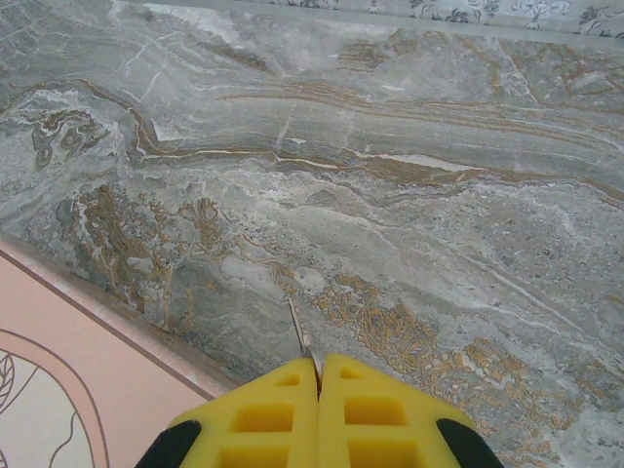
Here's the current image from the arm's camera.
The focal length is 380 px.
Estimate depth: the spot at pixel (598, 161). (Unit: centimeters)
20.7
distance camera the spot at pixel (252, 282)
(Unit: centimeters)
19.7
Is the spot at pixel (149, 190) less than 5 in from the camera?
no
